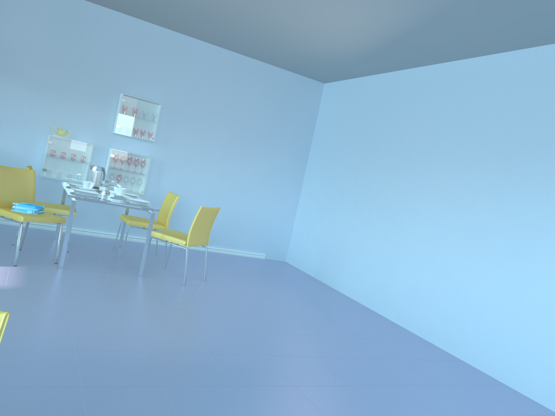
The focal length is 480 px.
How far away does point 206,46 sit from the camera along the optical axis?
227 inches

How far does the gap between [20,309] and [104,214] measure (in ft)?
9.32

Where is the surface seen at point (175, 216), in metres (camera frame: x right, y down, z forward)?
(-1.25, 0.11, 5.88)

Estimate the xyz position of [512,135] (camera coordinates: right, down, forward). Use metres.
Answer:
(1.81, -0.56, 3.71)

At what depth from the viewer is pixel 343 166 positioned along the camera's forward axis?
5.73m

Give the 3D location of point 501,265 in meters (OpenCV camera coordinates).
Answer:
(1.63, 0.42, 3.51)

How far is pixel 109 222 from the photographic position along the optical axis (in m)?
5.54

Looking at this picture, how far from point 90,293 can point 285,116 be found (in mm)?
3792

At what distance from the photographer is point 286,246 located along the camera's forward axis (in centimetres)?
663

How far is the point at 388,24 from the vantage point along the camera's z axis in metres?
3.97

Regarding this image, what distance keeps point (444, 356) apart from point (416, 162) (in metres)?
1.80

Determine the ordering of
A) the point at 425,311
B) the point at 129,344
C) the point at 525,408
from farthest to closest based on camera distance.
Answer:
1. the point at 425,311
2. the point at 525,408
3. the point at 129,344

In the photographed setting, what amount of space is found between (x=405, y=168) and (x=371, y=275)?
1.13m

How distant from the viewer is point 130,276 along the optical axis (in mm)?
4039

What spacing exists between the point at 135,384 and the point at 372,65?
4199 millimetres

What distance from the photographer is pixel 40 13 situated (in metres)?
4.96

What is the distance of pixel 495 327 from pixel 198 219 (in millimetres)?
2473

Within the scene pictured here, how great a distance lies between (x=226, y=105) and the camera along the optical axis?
5.97m

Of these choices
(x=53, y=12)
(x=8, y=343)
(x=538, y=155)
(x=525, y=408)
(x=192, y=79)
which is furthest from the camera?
(x=192, y=79)

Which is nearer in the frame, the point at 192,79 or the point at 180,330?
the point at 180,330

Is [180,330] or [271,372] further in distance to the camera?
[180,330]

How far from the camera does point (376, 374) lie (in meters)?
2.96

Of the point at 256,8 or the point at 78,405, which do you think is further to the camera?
the point at 256,8
